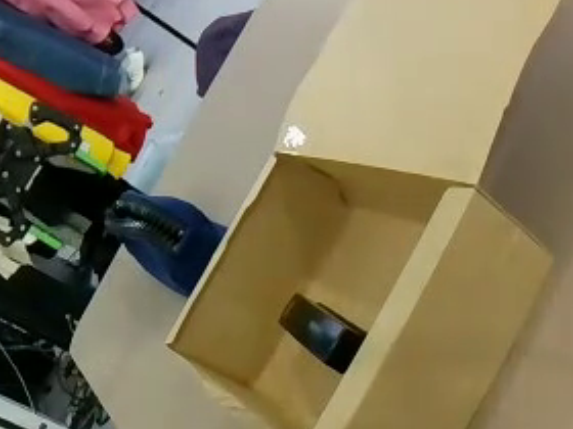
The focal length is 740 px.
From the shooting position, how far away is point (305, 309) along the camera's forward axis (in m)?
0.530

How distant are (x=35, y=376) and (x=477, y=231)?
329.4cm

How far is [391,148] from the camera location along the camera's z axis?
0.471m

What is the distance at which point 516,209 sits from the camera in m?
0.480

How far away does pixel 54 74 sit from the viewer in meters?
1.846

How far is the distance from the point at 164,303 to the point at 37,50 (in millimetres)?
1226

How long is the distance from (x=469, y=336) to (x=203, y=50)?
129.3 centimetres

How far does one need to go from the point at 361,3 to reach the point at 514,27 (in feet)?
0.650

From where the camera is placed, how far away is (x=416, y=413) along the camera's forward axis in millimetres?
401

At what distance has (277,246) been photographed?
605 millimetres

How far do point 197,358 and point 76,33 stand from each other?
63.60 inches

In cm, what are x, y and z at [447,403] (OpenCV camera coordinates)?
(9.4, 10.6, 41.0)

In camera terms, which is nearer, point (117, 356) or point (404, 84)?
point (404, 84)

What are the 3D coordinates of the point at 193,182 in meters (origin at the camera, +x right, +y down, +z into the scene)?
(-0.116, -0.040, 0.926)

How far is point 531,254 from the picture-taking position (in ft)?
1.385

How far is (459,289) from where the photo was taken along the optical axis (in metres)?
0.399

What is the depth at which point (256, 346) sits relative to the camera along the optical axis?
610 mm

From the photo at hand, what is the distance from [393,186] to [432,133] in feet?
0.229

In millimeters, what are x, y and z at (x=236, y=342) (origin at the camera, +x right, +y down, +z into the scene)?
(-40, 105, 601)
